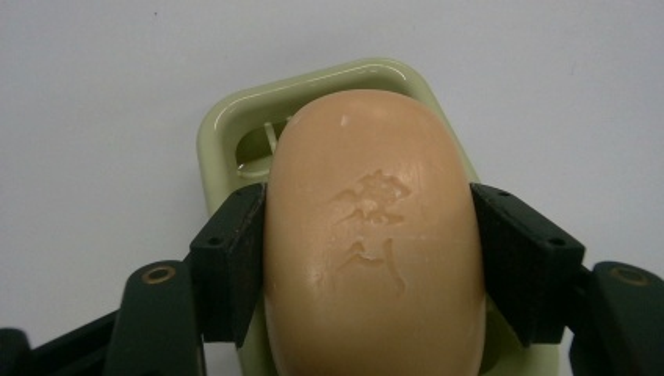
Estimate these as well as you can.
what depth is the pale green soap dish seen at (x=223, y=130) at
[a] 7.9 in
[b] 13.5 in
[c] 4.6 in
c
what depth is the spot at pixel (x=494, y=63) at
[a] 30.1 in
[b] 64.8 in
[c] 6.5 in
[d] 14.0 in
c
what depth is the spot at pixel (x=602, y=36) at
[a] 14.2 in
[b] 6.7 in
b
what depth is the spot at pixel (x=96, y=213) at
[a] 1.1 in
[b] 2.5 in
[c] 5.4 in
c
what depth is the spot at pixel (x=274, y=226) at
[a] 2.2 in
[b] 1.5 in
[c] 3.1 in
c
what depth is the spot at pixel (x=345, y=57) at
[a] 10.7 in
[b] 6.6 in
b
